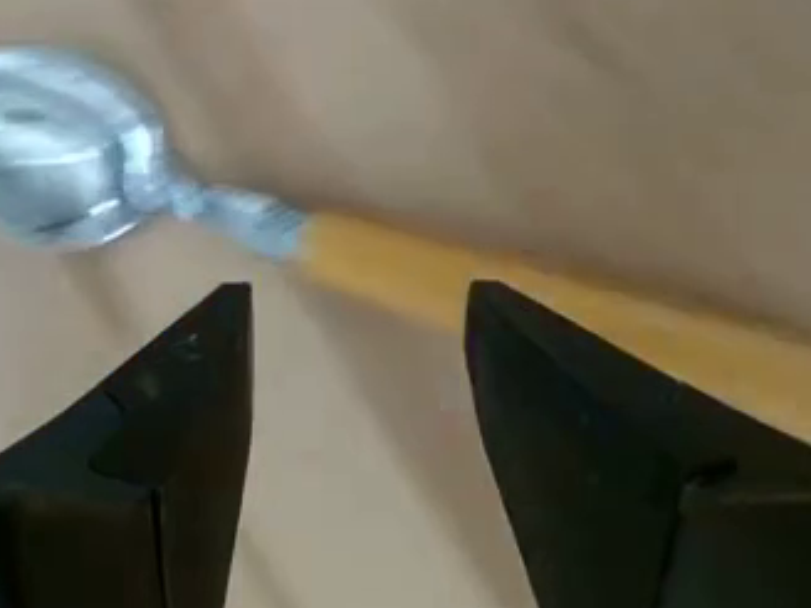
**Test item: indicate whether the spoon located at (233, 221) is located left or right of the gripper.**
Left.

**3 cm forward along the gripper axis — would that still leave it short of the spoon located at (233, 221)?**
Yes.

